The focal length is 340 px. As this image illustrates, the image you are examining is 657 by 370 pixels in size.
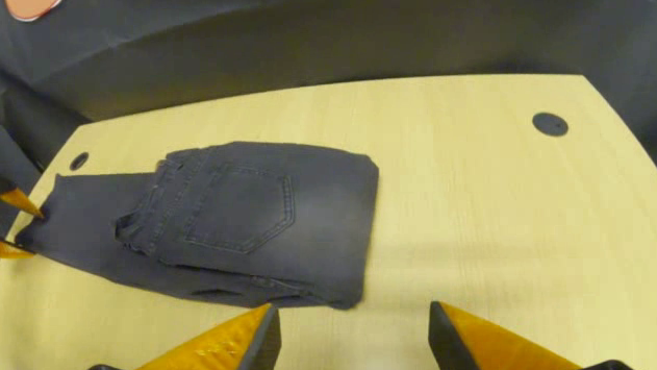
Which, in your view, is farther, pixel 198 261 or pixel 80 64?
pixel 80 64

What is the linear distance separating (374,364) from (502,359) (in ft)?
0.633

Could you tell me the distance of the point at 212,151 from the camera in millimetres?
406

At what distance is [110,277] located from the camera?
0.351 metres

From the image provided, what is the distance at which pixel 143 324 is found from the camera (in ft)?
1.013

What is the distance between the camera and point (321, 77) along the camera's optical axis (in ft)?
1.794

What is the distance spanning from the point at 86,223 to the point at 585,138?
74.2cm

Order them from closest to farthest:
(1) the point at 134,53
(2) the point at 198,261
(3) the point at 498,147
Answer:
(2) the point at 198,261, (3) the point at 498,147, (1) the point at 134,53

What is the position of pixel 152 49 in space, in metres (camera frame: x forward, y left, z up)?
(0.489, 0.317, 0.266)

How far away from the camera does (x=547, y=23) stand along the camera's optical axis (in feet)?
1.279

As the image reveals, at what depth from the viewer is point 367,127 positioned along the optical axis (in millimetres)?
464

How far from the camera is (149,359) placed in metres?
0.277

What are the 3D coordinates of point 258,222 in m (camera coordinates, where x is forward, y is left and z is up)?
(0.321, 0.069, -0.042)

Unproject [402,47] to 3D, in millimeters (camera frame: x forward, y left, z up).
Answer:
(477, -114, 246)

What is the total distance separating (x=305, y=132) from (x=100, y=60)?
46.1cm

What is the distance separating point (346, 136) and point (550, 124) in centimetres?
30.0

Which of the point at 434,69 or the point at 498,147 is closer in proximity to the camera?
the point at 498,147

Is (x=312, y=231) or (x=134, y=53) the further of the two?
(x=134, y=53)

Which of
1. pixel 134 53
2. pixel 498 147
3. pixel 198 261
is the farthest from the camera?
pixel 134 53

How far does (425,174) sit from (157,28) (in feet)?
1.634

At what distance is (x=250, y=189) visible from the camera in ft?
1.151

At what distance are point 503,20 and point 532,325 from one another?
0.473 metres

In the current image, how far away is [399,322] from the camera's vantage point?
27.2 cm
